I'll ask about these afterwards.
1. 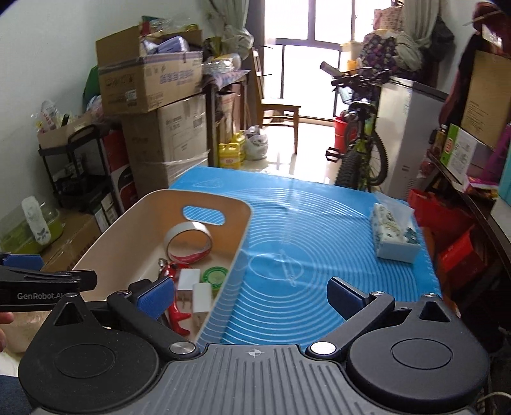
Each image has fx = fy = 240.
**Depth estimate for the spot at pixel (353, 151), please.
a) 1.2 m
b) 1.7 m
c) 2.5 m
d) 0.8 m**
d) 0.8 m

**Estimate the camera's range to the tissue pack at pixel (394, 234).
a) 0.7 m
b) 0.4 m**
b) 0.4 m

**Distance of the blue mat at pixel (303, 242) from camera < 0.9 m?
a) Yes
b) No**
a) Yes

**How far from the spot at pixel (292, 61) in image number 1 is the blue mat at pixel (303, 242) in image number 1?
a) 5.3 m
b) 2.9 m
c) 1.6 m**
b) 2.9 m

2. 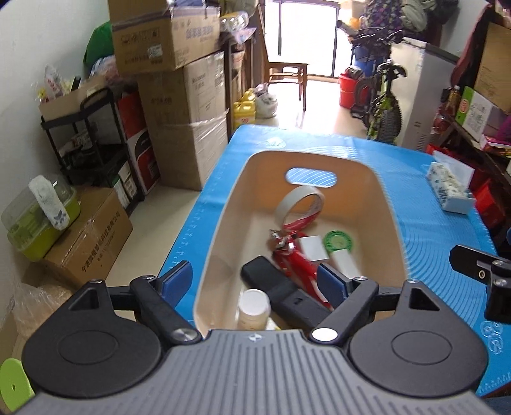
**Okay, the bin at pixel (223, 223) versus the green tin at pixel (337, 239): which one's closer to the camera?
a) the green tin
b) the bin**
b) the bin

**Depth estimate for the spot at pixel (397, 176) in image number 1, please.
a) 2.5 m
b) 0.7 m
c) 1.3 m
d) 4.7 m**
c) 1.3 m

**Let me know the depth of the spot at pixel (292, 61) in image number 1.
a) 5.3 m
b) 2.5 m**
b) 2.5 m

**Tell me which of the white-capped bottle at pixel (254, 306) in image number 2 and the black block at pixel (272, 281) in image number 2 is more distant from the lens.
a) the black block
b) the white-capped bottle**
a) the black block

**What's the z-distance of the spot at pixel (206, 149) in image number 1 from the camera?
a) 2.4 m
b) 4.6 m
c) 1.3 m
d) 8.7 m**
c) 1.3 m

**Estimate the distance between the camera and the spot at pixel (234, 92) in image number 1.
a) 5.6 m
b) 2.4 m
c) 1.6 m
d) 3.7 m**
c) 1.6 m

